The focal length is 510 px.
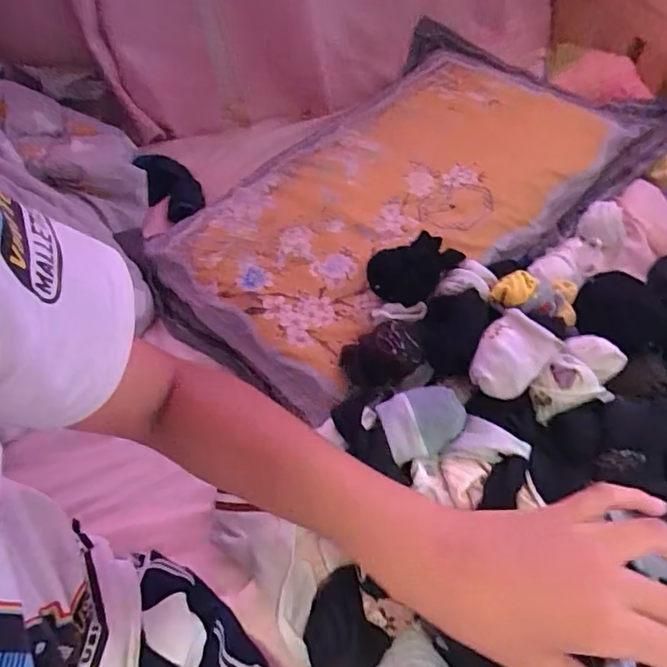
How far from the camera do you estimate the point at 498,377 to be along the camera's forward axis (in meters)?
0.51

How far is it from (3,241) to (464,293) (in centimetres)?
44.9

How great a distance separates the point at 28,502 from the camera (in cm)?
41.1

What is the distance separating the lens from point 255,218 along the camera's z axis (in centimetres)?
75.3

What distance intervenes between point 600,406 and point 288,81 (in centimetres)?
85.4

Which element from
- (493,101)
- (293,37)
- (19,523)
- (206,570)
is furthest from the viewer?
(293,37)

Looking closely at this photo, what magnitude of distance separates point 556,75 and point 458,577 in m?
0.93

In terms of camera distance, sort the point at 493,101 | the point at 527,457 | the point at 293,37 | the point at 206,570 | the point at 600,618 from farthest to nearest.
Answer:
the point at 293,37
the point at 493,101
the point at 206,570
the point at 527,457
the point at 600,618

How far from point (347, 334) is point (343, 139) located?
389 mm

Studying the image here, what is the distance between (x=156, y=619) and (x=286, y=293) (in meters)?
0.38

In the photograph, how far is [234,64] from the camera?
1.02m

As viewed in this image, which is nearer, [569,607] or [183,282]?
[569,607]

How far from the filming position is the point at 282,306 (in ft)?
2.17

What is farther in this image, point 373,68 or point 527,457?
point 373,68

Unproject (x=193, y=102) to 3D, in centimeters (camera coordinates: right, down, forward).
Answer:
(-29.1, -48.4, 106.2)

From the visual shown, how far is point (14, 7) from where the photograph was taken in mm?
830

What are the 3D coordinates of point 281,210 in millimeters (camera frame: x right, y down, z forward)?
(-76, -182, 753)

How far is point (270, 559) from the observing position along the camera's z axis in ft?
1.73

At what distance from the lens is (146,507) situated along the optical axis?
23.36 inches

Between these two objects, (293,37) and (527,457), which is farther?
(293,37)

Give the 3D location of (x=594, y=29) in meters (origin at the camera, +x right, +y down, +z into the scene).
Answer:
(0.500, -0.584, 0.933)

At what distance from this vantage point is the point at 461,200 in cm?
71.6

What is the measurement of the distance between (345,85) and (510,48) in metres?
0.39
